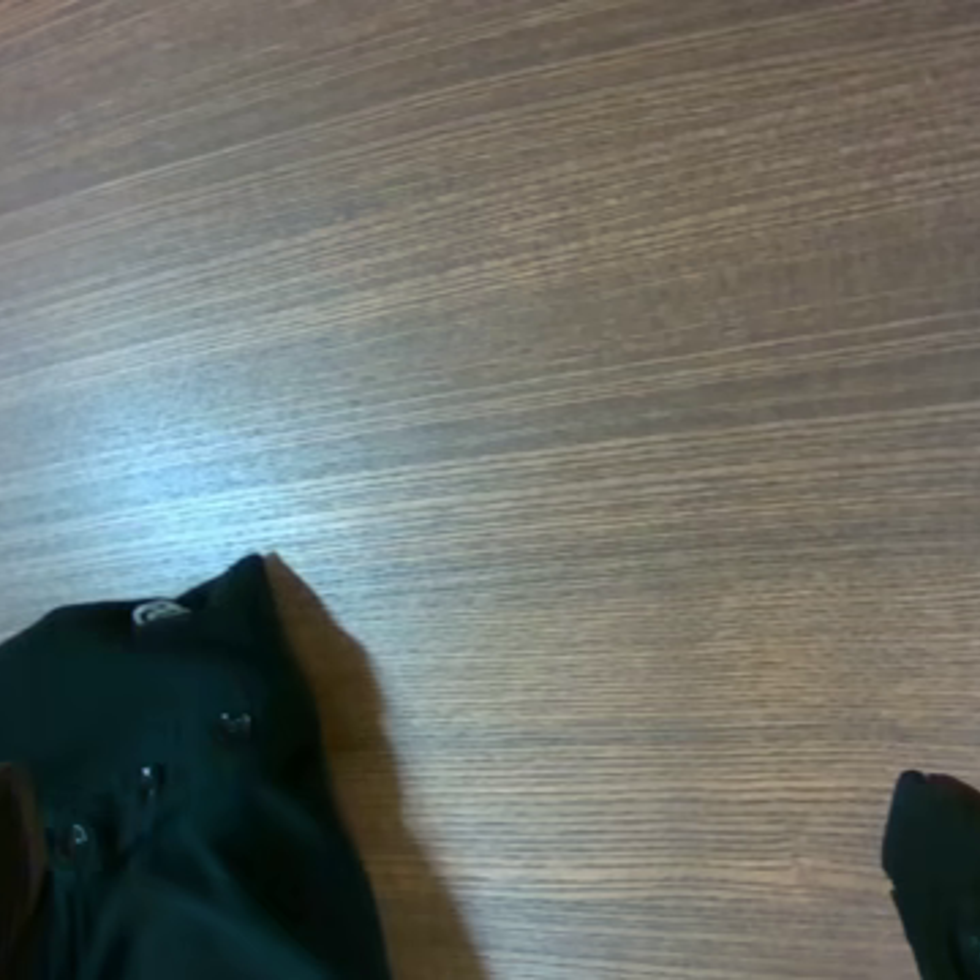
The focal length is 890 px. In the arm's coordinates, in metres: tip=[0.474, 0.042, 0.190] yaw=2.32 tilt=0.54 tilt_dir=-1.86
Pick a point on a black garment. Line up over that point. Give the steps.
Black garment: pixel (142, 698)
Spot straight below the gripper: (665, 616)
Offset right in the picture ≈ -0.175 m
Offset up in the picture ≈ -0.033 m
Picture right, in the arm's axes = (cos(yaw), sin(yaw)) = (cos(2.32), sin(2.32)) = (-0.681, 0.732)
Picture up, in the arm's axes = (-sin(yaw), cos(yaw)) = (-0.732, -0.681)
Move = offset right · picture right + offset up · picture up = -0.175 · (-0.681, 0.732) + (-0.033) · (-0.732, -0.681) = (0.143, -0.106) m
Target = tip + move = (0.474, 0.042) + (0.143, -0.106) = (0.617, -0.064) m
Distance to move = √(0.143² + (-0.106)²) = 0.178 m
Lined up to begin with (within 0.02 m)? 0.178 ≥ 0.02, so no
